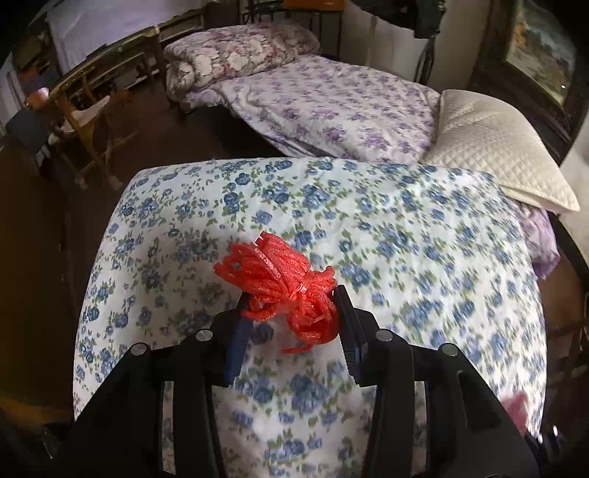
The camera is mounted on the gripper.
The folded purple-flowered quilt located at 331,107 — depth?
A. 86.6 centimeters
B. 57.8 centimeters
B. 57.8 centimeters

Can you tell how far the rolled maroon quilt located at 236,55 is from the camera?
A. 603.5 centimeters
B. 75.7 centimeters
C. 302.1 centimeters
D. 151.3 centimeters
B. 75.7 centimeters

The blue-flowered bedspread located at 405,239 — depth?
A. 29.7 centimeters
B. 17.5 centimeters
B. 17.5 centimeters

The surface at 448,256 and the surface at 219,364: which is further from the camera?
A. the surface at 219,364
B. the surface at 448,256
B. the surface at 448,256

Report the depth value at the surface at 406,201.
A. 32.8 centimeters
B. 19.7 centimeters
B. 19.7 centimeters

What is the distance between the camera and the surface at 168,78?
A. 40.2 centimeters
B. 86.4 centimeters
B. 86.4 centimeters

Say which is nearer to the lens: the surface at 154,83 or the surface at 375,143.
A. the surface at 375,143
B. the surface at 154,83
A. the surface at 375,143

